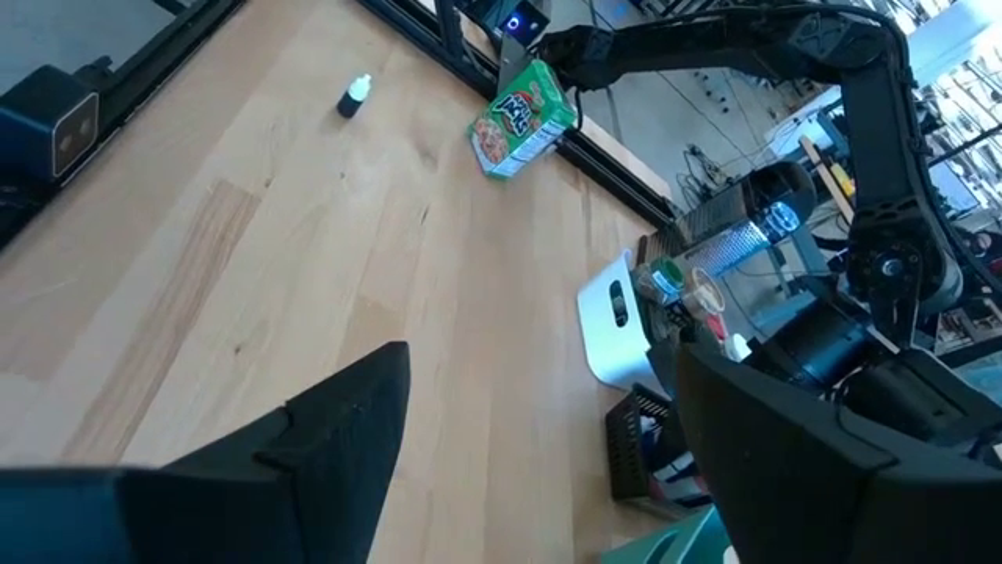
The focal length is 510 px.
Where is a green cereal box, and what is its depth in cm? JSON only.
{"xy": [526, 118], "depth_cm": 58.0}
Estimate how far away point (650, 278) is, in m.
0.55
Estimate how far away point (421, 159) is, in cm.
55.3
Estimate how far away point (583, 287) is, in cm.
60.8
